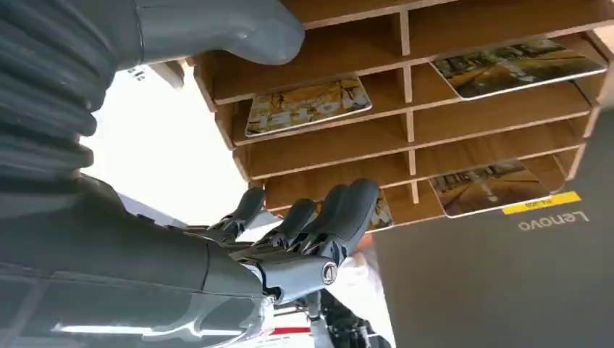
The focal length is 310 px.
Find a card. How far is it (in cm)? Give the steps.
Pixel: (478, 190)
Opposite edges: (438, 198), (537, 177)
Span in the image = √((537 − 438)² + (198 − 177)²) = 101 px
True span ≈ 5.4 cm
Distance from the camera = focal length × true span / span in the image = 310 × 5.4 / 101 = 16.6 cm
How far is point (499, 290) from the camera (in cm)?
28.5
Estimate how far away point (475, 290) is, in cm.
29.0
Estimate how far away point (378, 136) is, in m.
0.187
